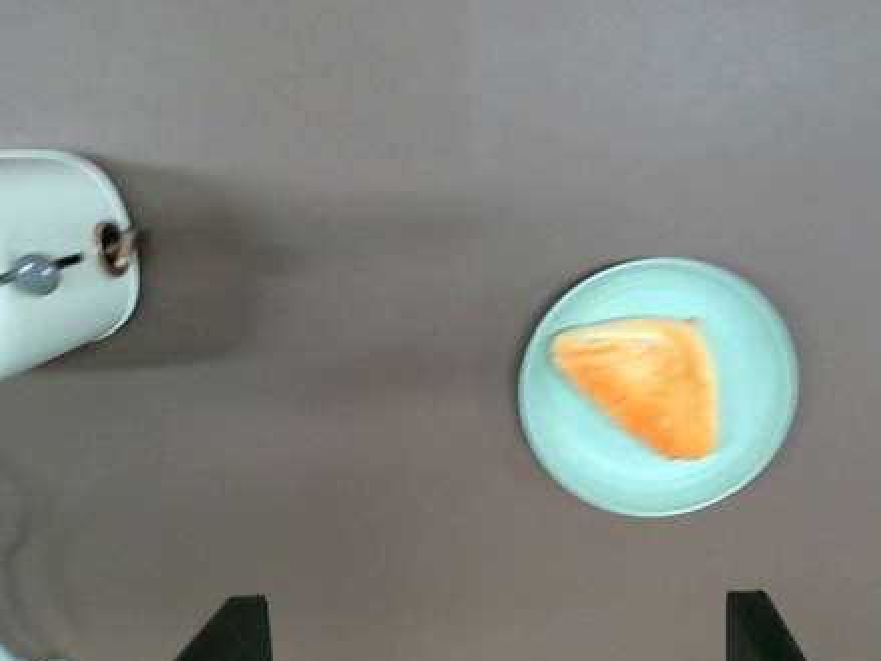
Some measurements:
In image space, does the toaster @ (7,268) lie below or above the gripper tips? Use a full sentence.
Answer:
In the frame, the toaster @ (7,268) is above the gripper tips.
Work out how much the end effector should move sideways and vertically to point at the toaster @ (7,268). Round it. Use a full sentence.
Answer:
Relative to where the gripper currently aims, the toaster @ (7,268) lies 30 cm to the left and 5 cm up.
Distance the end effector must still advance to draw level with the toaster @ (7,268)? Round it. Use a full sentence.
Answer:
The gripper's remaining advance to be level with the toaster @ (7,268) is 28 cm.
